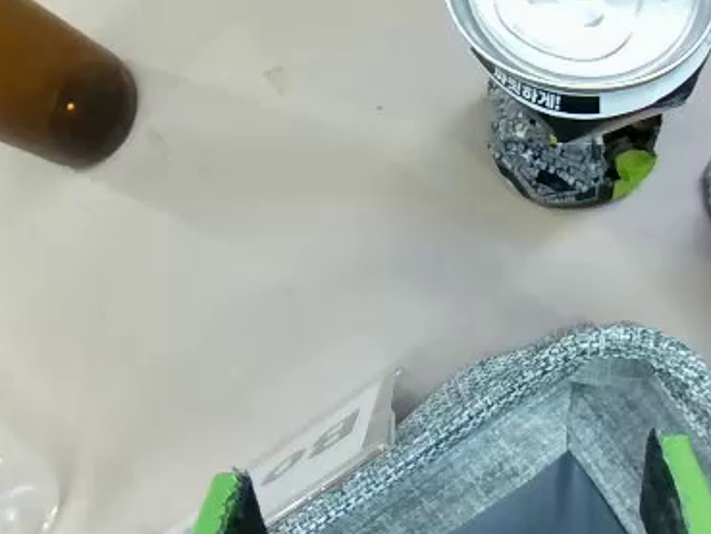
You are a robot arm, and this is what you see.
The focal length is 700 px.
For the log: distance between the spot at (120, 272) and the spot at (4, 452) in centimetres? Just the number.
10.0

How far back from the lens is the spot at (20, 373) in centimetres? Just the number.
28.5

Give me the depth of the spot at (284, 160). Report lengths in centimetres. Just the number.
26.7

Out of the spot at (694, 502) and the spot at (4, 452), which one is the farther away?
spot at (4, 452)

